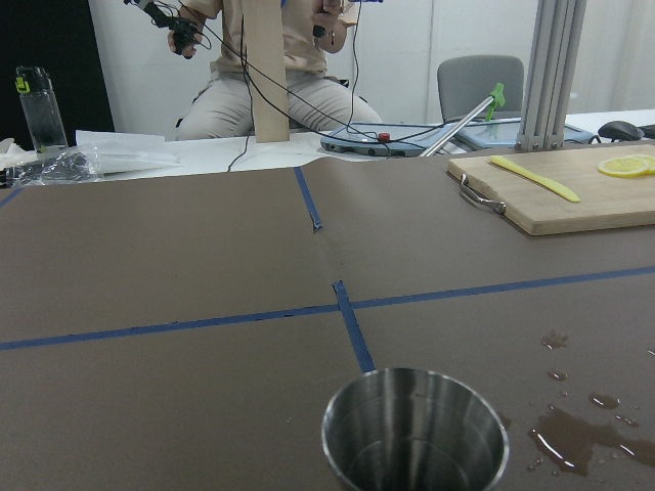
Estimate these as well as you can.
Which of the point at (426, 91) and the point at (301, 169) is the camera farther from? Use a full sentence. Of the point at (426, 91) and the point at (301, 169), the more remote from the camera is the point at (426, 91).
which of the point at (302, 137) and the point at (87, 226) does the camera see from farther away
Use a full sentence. Ranking the point at (302, 137) and the point at (87, 226) by depth, the farther comes out as the point at (302, 137).
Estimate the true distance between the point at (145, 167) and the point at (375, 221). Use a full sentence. The distance from the point at (145, 167) to the point at (375, 221) is 29.6 inches.
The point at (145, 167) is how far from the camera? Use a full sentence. The point at (145, 167) has a depth from the camera of 43.3 inches.
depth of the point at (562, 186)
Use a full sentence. The distance from the camera to the point at (562, 186) is 22.0 inches.
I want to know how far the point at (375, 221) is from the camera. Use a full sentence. The estimated depth of the point at (375, 221) from the camera is 21.2 inches.
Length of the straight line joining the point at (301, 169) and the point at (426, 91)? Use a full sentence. The vector from the point at (301, 169) to the point at (426, 91) has a length of 86.4 inches.
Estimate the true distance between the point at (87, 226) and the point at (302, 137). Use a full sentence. The point at (87, 226) and the point at (302, 137) sit about 34.7 inches from each other.
